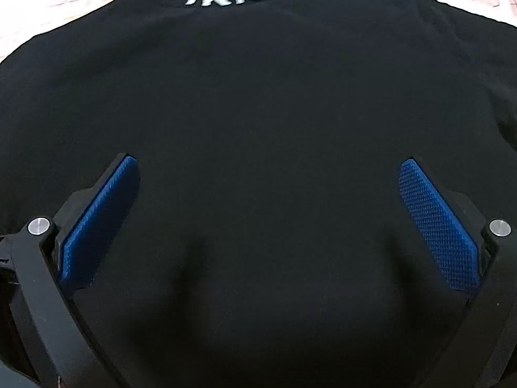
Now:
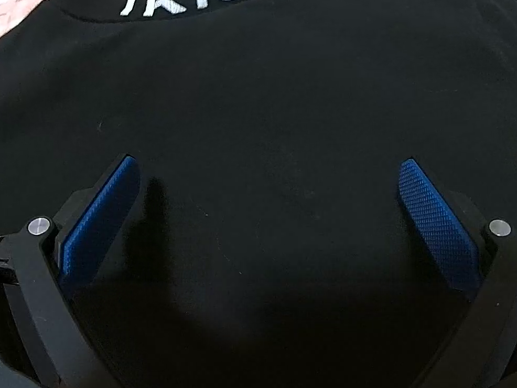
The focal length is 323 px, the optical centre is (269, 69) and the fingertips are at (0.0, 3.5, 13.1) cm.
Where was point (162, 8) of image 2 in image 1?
[214, 2]
